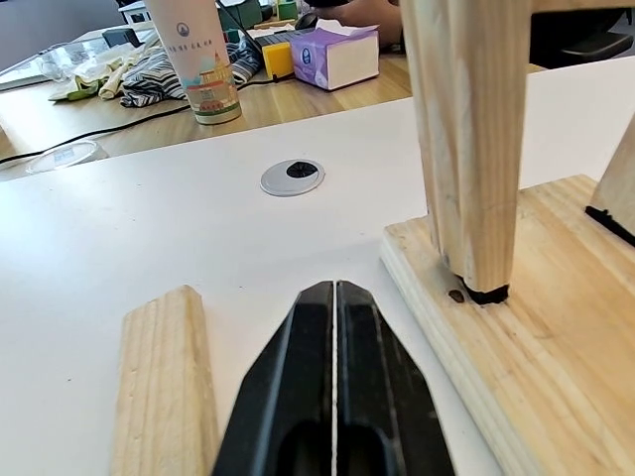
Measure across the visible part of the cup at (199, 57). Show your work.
Actual size ~ 6.9 cm
Endpoints: (171, 65), (226, 51)
Apparent size = sqrt((226 - 171)**2 + (65 - 51)**2) = 57 px
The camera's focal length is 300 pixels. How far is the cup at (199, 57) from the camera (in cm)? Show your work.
Distance from the camera = focal length * actual size / apparent size = 300 * 6.9 / 57 = 36.3 cm
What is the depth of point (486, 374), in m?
0.113
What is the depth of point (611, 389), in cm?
10.5
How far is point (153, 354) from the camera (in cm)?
14.6
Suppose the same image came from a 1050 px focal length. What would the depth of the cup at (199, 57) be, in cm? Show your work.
Distance from the camera = focal length * actual size / apparent size = 1050 * 6.9 / 57 = 127.1 cm
